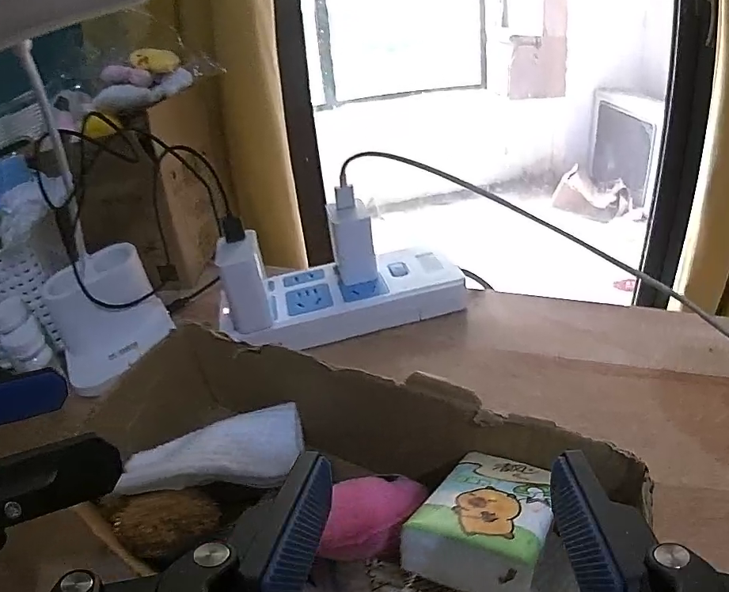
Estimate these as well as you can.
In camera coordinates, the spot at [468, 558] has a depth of 14.1 centimeters.
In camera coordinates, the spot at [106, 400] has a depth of 23.6 centimeters.
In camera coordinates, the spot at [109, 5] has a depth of 19.7 centimeters.
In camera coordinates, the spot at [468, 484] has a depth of 17.4 centimeters.
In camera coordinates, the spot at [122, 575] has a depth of 21.3 centimeters.
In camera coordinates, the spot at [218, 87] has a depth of 45.4 centimeters.
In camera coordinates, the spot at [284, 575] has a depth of 7.9 centimeters.
